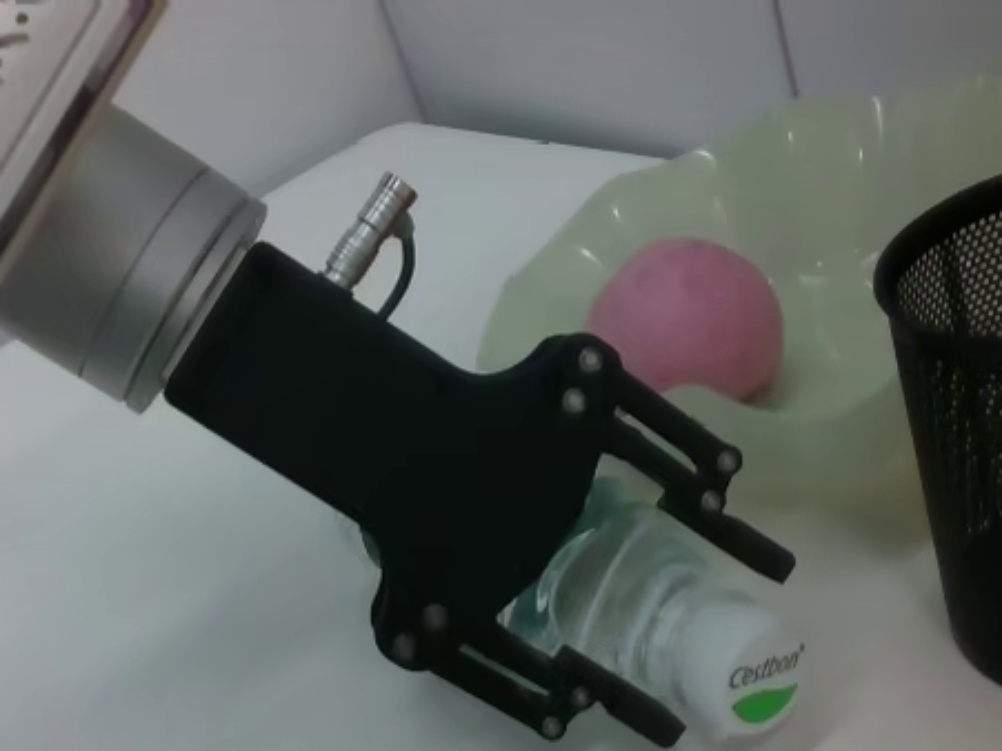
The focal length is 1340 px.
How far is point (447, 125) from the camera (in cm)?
92.6
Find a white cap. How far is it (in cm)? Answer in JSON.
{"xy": [740, 656], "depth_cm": 31.7}
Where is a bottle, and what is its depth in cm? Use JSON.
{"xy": [625, 594], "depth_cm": 34.0}
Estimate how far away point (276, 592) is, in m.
0.491
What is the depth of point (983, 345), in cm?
26.6
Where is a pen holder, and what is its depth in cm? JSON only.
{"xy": [996, 287], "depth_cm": 32.1}
